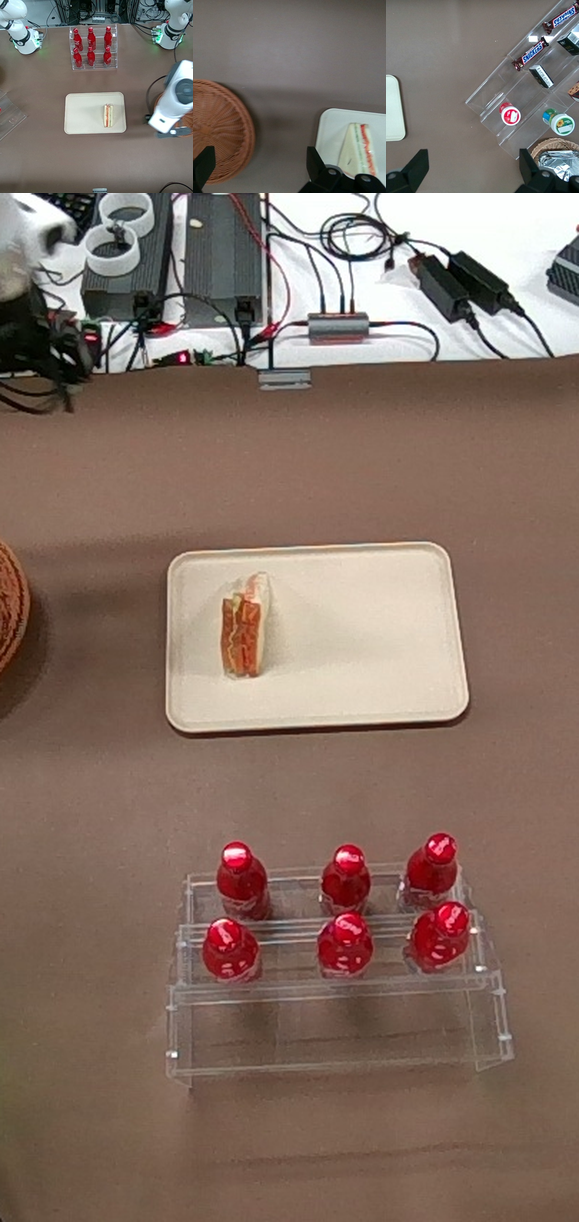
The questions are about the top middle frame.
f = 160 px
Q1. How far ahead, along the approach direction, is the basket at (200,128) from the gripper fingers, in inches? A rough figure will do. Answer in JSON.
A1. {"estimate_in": 11}

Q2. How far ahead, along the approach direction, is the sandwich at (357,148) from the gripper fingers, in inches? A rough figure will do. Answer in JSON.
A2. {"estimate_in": 8}

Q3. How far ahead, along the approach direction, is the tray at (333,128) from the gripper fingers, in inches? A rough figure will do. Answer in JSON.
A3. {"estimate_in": 10}

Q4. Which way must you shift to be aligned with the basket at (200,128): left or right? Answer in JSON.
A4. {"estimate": "left"}

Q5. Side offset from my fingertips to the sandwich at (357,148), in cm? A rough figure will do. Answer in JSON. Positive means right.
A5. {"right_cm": 22}

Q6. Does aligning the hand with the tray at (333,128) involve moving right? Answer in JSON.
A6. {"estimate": true}

